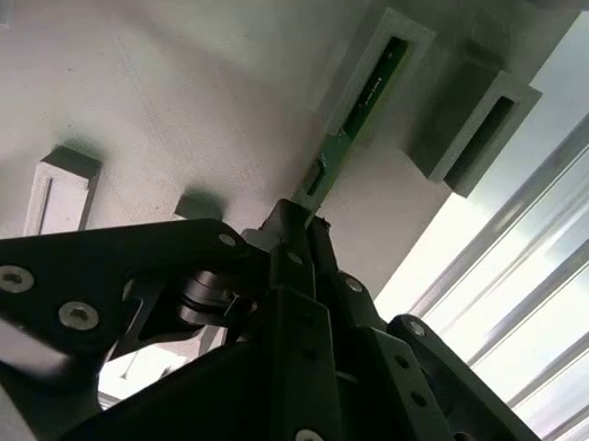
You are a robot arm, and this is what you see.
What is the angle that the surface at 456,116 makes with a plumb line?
about 5 deg
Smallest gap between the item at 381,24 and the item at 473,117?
about 2 cm
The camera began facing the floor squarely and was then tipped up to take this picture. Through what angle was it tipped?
about 29 deg
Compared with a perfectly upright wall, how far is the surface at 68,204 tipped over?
about 82 deg
